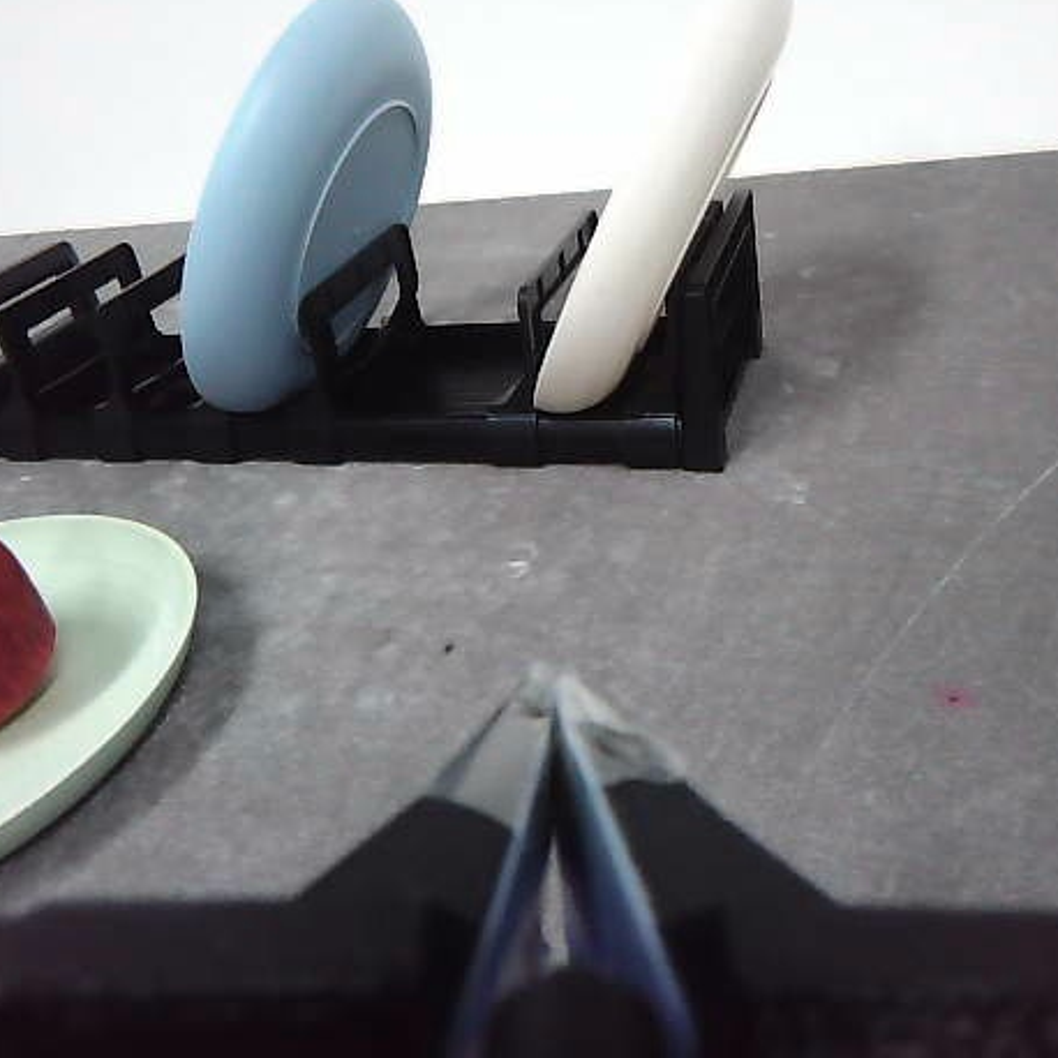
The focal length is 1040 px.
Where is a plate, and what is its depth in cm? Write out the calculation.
Pixel: (319, 162)
Edges: (206, 400), (401, 10)
Apparent size = sqrt((401 - 206)^2 + (400 - 10)^2) = 436 px
Real size ≈ 18.3 cm
Depth = focal length * real size / apparent size = 1040 * 18.3 / 436 = 43.7 cm
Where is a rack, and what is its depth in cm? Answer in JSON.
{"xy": [84, 382], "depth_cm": 54.5}
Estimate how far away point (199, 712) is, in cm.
34.5
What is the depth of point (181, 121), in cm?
85.0
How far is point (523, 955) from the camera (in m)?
0.11
